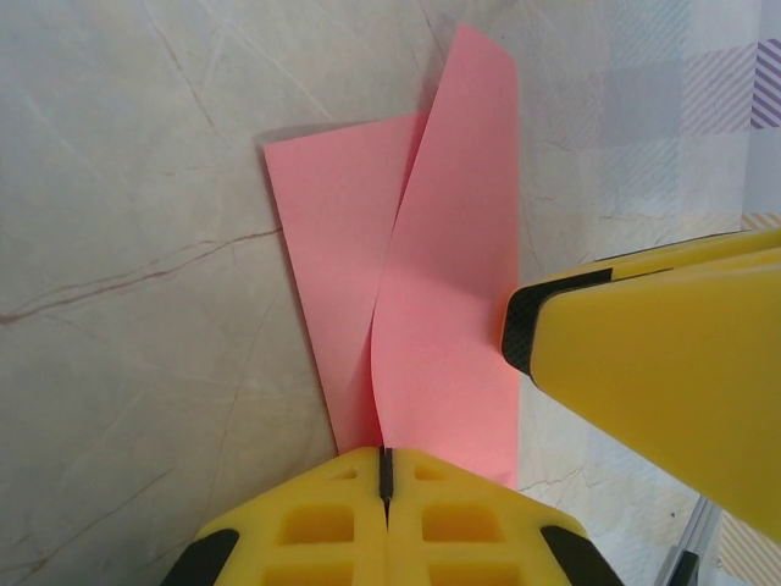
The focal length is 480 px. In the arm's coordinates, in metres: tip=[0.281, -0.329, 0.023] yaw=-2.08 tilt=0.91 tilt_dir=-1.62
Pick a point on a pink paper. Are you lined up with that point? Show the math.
Pink paper: at (446, 387)
Spot straight below the gripper: (368, 468)
Offset right in the image ≈ 0.025 m
Offset up in the image ≈ 0.011 m
Image right, in the arm's axes = (cos(yaw), sin(yaw)) = (cos(-2.08), sin(-2.08)) = (-0.487, -0.873)
Image up, in the arm's axes = (-sin(yaw), cos(yaw)) = (0.873, -0.487)
Move = offset right × image right + offset up × image up = 0.025 × (-0.487, -0.873) + 0.011 × (0.873, -0.487) = (-0.003, -0.027) m
Target = tip + move = (0.281, -0.329) + (-0.003, -0.027) = (0.278, -0.356) m
Distance to move = √((-0.003)² + (-0.027)²) = 0.027 m
Lined up (within 0.02 m)? 0.027 ≥ 0.02, so no
